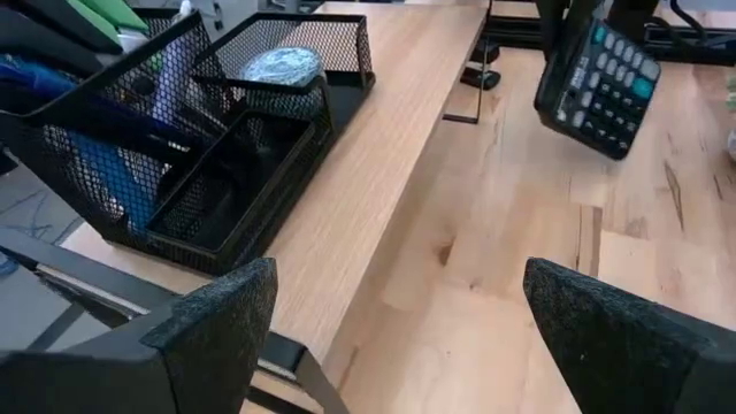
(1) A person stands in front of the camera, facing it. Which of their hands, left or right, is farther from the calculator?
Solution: right
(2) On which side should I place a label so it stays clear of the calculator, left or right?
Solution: left
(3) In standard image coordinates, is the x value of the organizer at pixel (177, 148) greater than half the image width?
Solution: no
